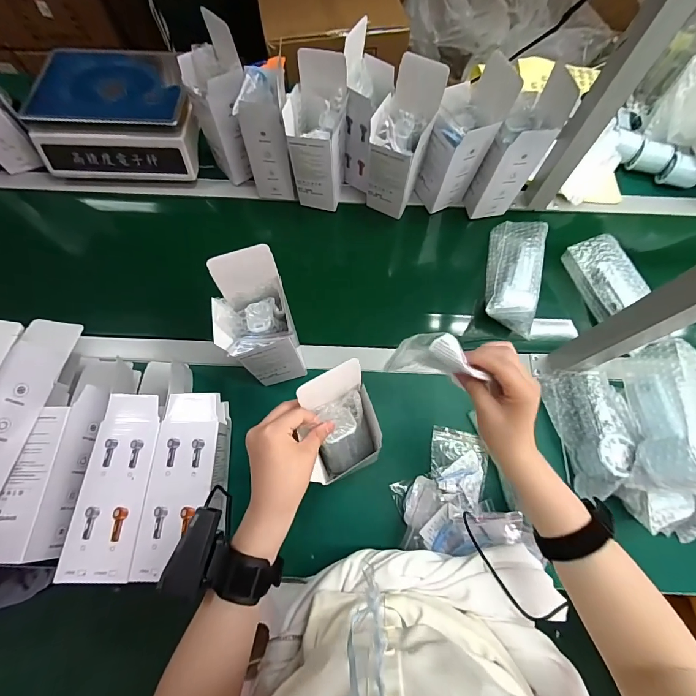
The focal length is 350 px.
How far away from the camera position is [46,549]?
381mm

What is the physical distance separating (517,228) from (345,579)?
60.6cm

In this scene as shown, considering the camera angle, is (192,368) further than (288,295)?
No

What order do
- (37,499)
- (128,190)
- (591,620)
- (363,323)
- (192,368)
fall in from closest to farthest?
(591,620), (37,499), (192,368), (128,190), (363,323)

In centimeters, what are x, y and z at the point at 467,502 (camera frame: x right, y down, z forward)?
(17.3, 22.3, 51.1)

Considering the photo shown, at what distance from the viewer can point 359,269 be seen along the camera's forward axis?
2.986ft

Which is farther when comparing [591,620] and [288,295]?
[288,295]

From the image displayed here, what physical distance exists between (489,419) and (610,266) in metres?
0.454

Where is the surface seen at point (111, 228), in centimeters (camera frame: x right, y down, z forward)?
(-63.2, -31.9, 94.6)

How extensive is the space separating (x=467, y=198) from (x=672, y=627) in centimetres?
65.6

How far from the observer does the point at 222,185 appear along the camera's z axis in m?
0.721

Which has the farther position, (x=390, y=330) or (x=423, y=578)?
(x=390, y=330)

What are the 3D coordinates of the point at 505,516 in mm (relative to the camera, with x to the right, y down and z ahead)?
(198, 212, 446)

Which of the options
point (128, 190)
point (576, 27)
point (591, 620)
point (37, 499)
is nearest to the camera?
point (591, 620)

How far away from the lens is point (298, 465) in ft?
1.067

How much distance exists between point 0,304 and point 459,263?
1.882 meters

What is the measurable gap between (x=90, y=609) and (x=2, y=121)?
1.512m

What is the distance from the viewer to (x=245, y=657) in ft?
1.012

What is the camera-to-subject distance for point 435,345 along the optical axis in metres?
0.314

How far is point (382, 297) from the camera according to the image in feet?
3.153

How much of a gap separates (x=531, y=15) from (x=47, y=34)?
5.403 feet

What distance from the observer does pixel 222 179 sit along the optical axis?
0.716 m

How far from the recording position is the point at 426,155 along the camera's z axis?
24.15 inches
